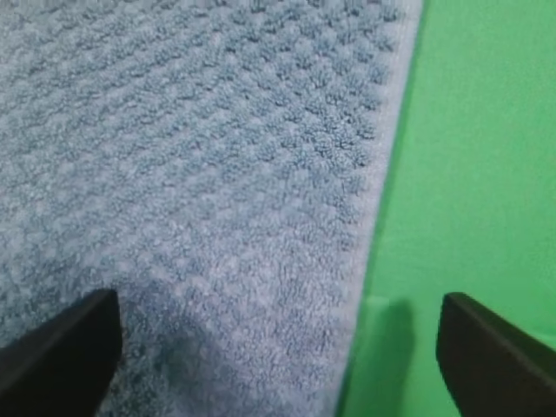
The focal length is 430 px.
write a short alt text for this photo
a greyish-blue textured cloth lies on a bright green surface, with dark gripper tips at the bottom corners.
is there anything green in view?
yes, there is
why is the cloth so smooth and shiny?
it isn't smooth or shiny, it has a bumpy, fuzzy texture.
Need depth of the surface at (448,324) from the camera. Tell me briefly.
The surface at (448,324) appears at a camera distance of 114 millimeters.
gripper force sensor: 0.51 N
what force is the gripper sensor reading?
0.51 N
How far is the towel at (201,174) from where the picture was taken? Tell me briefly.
The distance from the camera to the towel at (201,174) is 139 millimeters.
